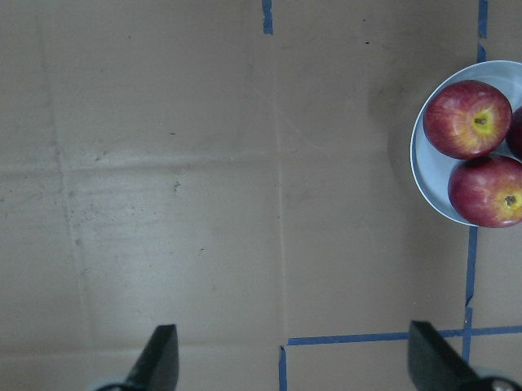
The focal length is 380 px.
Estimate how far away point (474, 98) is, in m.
0.359
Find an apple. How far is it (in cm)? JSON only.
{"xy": [466, 120], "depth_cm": 36.1}
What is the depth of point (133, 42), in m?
0.414
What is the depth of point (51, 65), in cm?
41.8
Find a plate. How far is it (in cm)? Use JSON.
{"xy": [432, 167], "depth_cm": 43.3}
